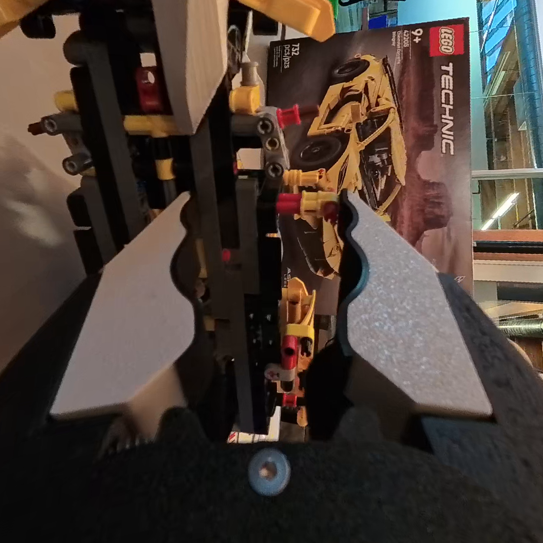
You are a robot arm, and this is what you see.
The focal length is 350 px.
What's nearer the camera in this picture, the surface at (x=210, y=437) or the surface at (x=350, y=258)? Pretty sure it's the surface at (x=350, y=258).
What's nearer the camera in this picture, the surface at (x=131, y=232) or the surface at (x=542, y=67)? Pretty sure it's the surface at (x=131, y=232).
What's nearer the camera in this picture, the surface at (x=492, y=340) or the surface at (x=507, y=238)? Pretty sure it's the surface at (x=492, y=340).
Does the surface at (x=316, y=336) fall at a range of less than 1000 millimetres from the camera? yes
